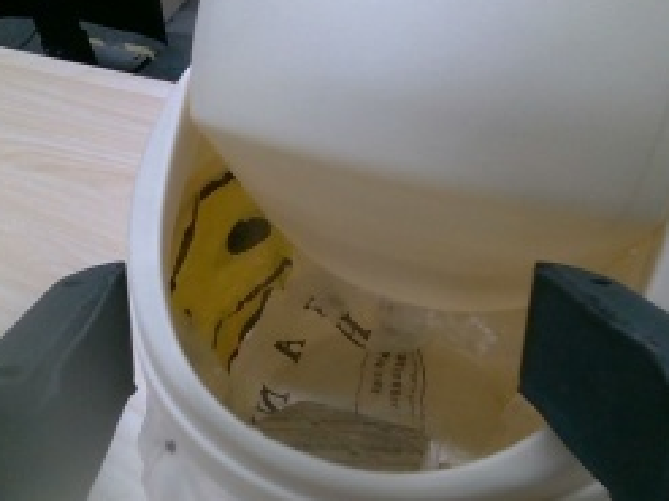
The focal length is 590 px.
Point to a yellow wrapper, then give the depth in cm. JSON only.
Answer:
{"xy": [226, 255], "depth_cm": 20.0}

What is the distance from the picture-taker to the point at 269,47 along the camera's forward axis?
0.105 metres

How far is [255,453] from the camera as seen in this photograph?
0.108 m

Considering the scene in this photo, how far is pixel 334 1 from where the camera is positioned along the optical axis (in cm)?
9.9

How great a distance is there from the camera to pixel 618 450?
7.6 cm

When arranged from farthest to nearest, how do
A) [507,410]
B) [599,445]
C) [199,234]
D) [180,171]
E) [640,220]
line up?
[507,410] → [199,234] → [180,171] → [640,220] → [599,445]

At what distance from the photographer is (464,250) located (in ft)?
0.432

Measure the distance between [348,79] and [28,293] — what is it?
0.278 m

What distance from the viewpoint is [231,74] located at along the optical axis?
0.110 m

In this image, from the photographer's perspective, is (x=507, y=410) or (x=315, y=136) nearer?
(x=315, y=136)

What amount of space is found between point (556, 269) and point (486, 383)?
0.178m

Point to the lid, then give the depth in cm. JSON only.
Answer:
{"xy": [459, 88], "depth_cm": 9.6}

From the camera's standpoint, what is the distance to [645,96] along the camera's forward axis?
0.094 meters

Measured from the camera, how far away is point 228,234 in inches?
7.68

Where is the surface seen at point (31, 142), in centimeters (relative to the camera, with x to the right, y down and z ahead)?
(-21.5, -7.7, 39.9)

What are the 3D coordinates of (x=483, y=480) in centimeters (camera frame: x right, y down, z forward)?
(2.5, 3.9, 10.1)

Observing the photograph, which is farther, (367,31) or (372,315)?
(372,315)

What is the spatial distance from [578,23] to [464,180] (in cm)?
2.8

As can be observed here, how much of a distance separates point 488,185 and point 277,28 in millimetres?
45
